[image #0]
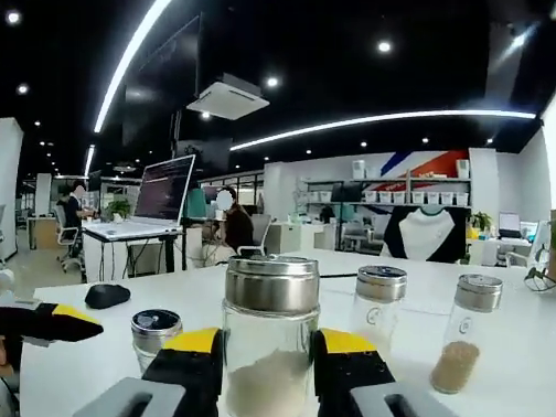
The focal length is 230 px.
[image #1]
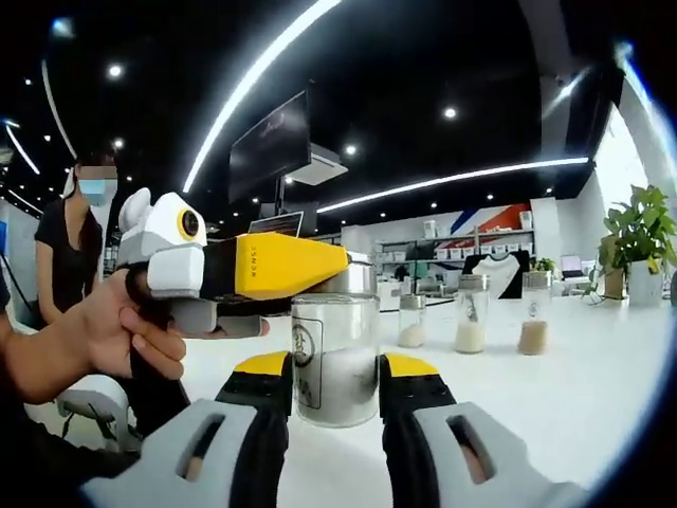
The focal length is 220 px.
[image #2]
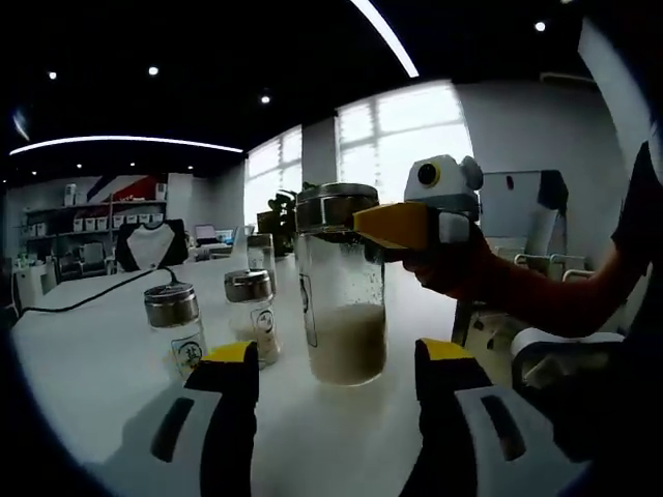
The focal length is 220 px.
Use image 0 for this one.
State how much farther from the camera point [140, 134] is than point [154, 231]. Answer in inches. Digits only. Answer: 6.6
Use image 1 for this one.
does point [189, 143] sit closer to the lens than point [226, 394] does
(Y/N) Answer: N
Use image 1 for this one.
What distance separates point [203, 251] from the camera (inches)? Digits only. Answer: 3.6
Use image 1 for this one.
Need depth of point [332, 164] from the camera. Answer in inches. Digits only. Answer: 124.9
